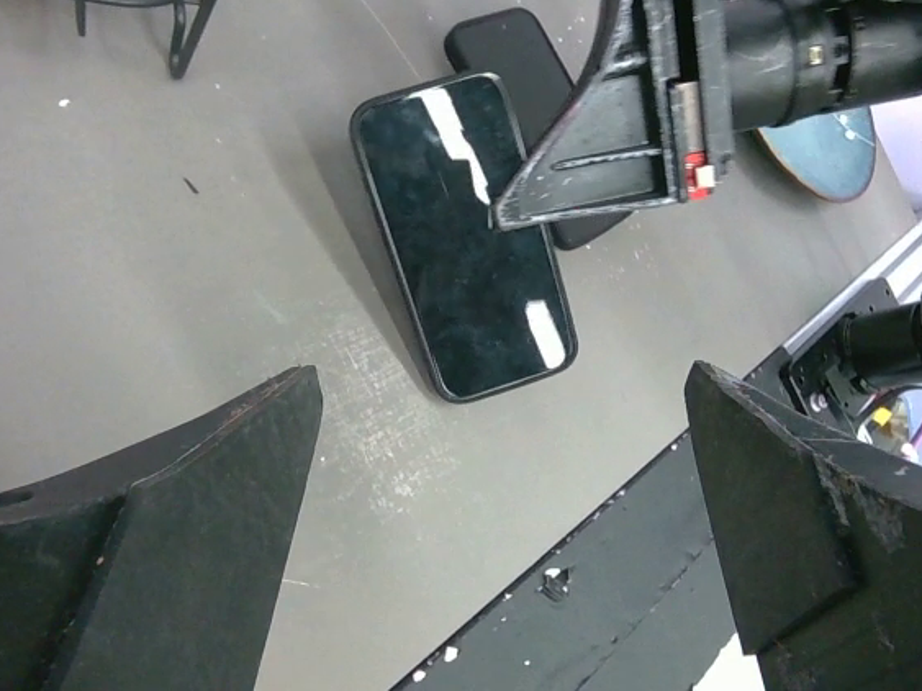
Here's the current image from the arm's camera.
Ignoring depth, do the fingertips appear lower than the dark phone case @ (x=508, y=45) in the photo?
Yes.
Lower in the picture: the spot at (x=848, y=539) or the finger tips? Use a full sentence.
The spot at (x=848, y=539) is lower in the picture.
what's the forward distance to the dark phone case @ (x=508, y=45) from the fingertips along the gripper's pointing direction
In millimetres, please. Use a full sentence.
The approach-axis offset between the TCP and the dark phone case @ (x=508, y=45) is 290 millimetres.
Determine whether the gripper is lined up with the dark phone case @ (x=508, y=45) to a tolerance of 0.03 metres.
No.
